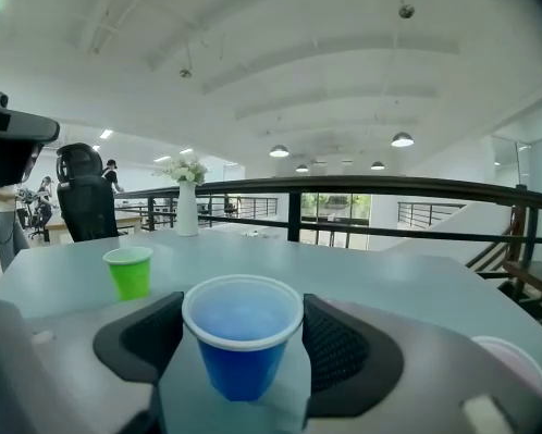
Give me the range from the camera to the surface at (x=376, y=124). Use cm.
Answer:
440.6 cm
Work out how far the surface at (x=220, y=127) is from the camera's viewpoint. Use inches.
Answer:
166.6 in
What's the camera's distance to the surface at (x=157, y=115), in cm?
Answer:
262.8 cm
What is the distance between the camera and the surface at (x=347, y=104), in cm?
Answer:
378.9 cm
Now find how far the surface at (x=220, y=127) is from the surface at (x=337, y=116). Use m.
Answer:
3.448 m
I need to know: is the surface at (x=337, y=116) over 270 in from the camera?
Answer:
no
